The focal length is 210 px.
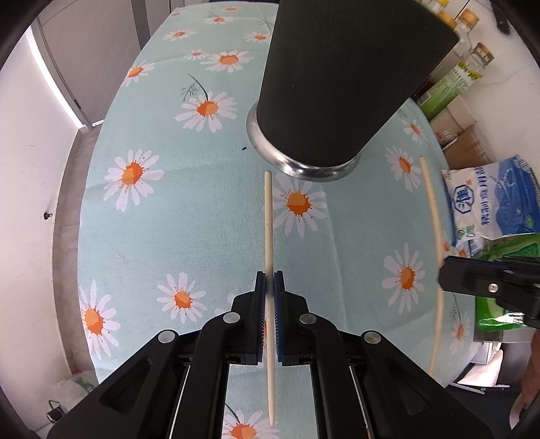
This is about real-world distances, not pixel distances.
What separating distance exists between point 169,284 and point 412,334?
0.745ft

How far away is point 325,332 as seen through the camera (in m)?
0.071

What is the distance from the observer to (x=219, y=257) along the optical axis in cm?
14.4

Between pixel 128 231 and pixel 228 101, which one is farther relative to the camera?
pixel 228 101

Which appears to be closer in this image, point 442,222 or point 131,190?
point 131,190

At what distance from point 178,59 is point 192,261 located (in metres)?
0.267

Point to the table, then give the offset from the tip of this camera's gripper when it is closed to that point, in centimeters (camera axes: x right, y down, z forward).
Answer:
[189, 216], offset (-6.1, -4.2, 1.7)

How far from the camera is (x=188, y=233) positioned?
144mm

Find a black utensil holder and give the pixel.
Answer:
(338,84)

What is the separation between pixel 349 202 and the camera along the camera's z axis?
17.6 cm

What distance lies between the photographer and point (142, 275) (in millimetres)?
129

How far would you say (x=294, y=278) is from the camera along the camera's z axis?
0.150m

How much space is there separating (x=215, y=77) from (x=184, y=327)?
0.254 metres

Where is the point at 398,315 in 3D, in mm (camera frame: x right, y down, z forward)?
(120, 85, 157)

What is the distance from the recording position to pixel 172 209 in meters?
0.146

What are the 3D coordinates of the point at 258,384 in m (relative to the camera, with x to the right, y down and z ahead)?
(-0.010, 0.118, 0.123)

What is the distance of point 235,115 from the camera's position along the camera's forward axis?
0.180 meters

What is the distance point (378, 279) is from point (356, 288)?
2.5 centimetres

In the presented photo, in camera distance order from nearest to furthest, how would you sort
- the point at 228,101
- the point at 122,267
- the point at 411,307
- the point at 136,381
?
the point at 136,381 → the point at 122,267 → the point at 411,307 → the point at 228,101
